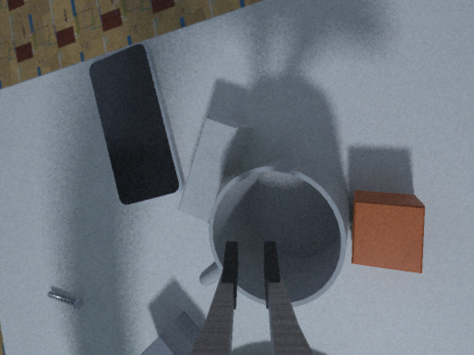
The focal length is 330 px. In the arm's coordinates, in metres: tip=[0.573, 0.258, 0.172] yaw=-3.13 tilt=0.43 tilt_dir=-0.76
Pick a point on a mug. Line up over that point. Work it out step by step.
Mug: pixel (283, 222)
Spot straight below the gripper: (291, 208)
Offset right in the picture ≈ -0.006 m
Offset up in the picture ≈ -0.013 m
Picture right, in the arm's axes = (cos(yaw), sin(yaw)) = (cos(-3.13), sin(-3.13)) = (-1.000, -0.012)
Picture up, in the arm's axes = (-sin(yaw), cos(yaw)) = (0.012, -1.000)
Move = offset right × picture right + offset up × picture up = -0.006 × (-1.000, -0.012) + (-0.013) × (0.012, -1.000) = (0.006, 0.013) m
Goal = tip + move = (0.573, 0.258) + (0.006, 0.013) = (0.579, 0.271) m
Distance to move = √(0.006² + 0.013²) = 0.014 m
Already lined up (within 0.02 m)? 0.014 < 0.02, so yes
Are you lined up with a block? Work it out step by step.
Block: pixel (213, 164)
Spot straight below the gripper: (291, 208)
Offset right in the picture ≈ -0.054 m
Offset up in the picture ≈ 0.040 m
Picture right, in the arm's axes = (cos(yaw), sin(yaw)) = (cos(-3.13), sin(-3.13)) = (-1.000, -0.012)
Picture up, in the arm's axes = (-sin(yaw), cos(yaw)) = (0.012, -1.000)
Move = offset right × picture right + offset up × picture up = -0.054 × (-1.000, -0.012) + 0.040 × (0.012, -1.000) = (0.054, -0.039) m
Goal = tip + move = (0.573, 0.258) + (0.054, -0.039) = (0.627, 0.219) m
Distance to move = √(0.054² + (-0.039)²) = 0.067 m
Lined up (within 0.02 m)? 0.067 ≥ 0.02, so no
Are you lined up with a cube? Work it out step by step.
Cube: pixel (388, 231)
Spot straight below the gripper: (291, 208)
Offset right in the picture ≈ 0.074 m
Offset up in the picture ≈ -0.002 m
Picture right, in the arm's axes = (cos(yaw), sin(yaw)) = (cos(-3.13), sin(-3.13)) = (-1.000, -0.012)
Picture up, in the arm's axes = (-sin(yaw), cos(yaw)) = (0.012, -1.000)
Move = offset right × picture right + offset up × picture up = 0.074 × (-1.000, -0.012) + (-0.002) × (0.012, -1.000) = (-0.074, 0.001) m
Goal = tip + move = (0.573, 0.258) + (-0.074, 0.001) = (0.499, 0.259) m
Distance to move = √((-0.074)² + 0.001²) = 0.074 m
Lined up (within 0.02 m)? 0.074 ≥ 0.02, so no
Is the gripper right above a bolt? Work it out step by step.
Bolt: pixel (66, 300)
Spot straight below the gripper: (291, 208)
Offset right in the picture ≈ -0.242 m
Offset up in the picture ≈ -0.113 m
Picture right, in the arm's axes = (cos(yaw), sin(yaw)) = (cos(-3.13), sin(-3.13)) = (-1.000, -0.012)
Picture up, in the arm's axes = (-sin(yaw), cos(yaw)) = (0.012, -1.000)
Move = offset right × picture right + offset up × picture up = -0.242 × (-1.000, -0.012) + (-0.113) × (0.012, -1.000) = (0.241, 0.116) m
Goal = tip + move = (0.573, 0.258) + (0.241, 0.116) = (0.814, 0.374) m
Distance to move = √(0.241² + 0.116²) = 0.267 m
Lined up (within 0.02 m)? 0.267 ≥ 0.02, so no
